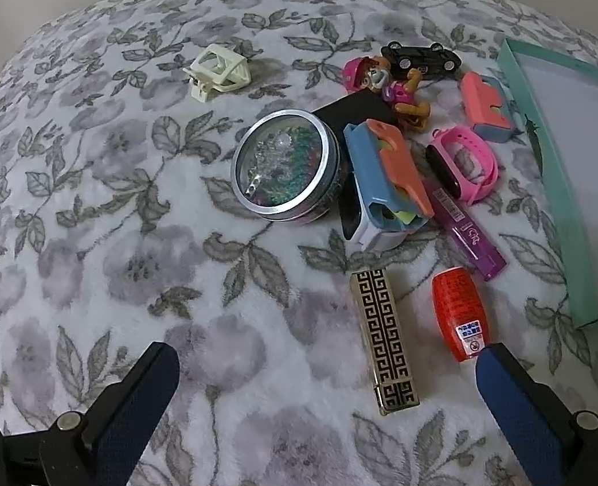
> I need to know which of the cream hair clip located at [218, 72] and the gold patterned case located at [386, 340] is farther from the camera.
The cream hair clip.
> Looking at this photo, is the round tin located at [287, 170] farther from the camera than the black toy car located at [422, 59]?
No.
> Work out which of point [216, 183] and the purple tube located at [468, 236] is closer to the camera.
The purple tube located at [468, 236].
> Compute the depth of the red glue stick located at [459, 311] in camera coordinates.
17.6 cm.
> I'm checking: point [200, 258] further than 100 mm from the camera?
Yes.
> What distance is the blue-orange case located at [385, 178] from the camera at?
17.9 cm.
